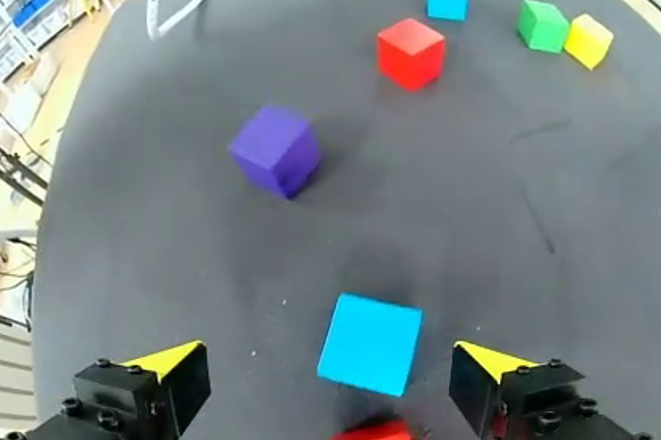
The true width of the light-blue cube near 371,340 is 1.2 inches.
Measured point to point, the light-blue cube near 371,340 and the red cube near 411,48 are 6.1 inches apart.
